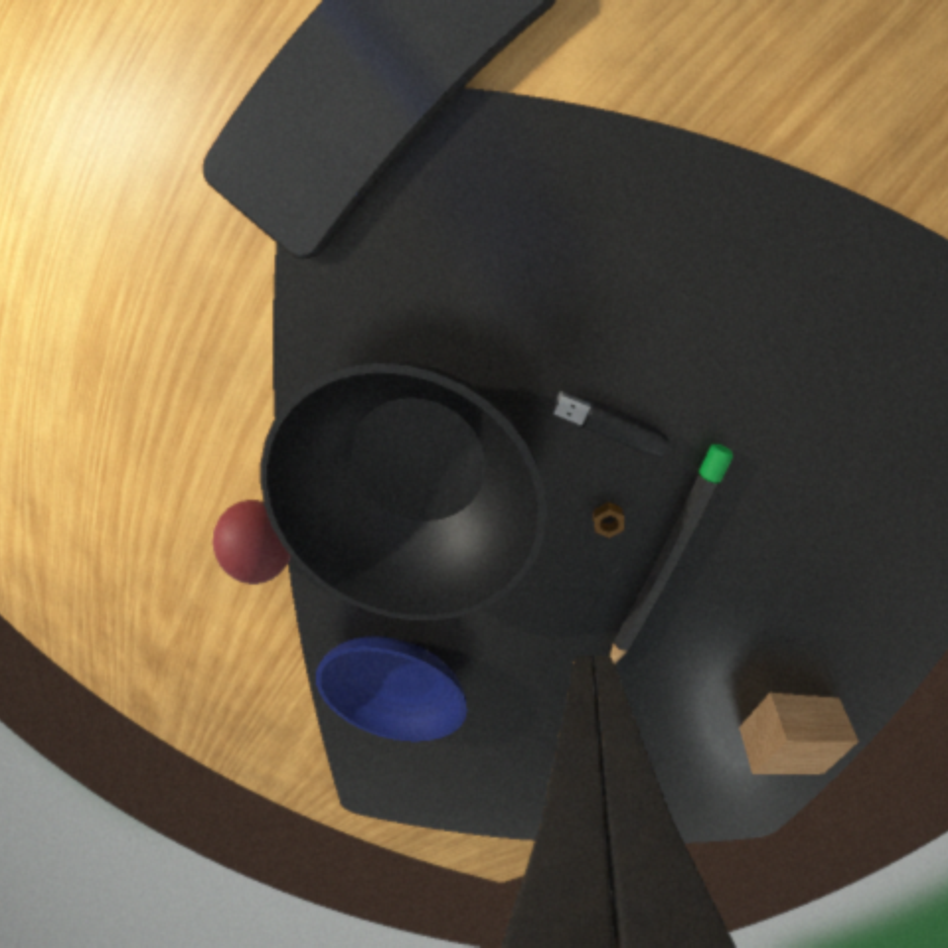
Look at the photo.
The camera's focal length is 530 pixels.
Query: Is the ball found on the right side of the jaws from the camera's view? (Y/N)
Result: N
Query: Relative to the gripper, where exactly is the phone: left/right, above/below, ahead/behind? (in cm)
Result: 8.0 centimeters to the left / 14.7 centimeters up / 9.7 centimeters forward
Query: For the block, what's the left/right correction for the gripper? (in cm)
Result: 14.1 centimeters to the right
Query: What's the depth of the block in this frame? (in cm)
Result: roughly 27.2 centimeters
Query: How much higher or lower than the tool line is the bowl at pixel column 392, row 688, as seen by the wrist camera? (in cm)
Result: 14.8 centimeters down
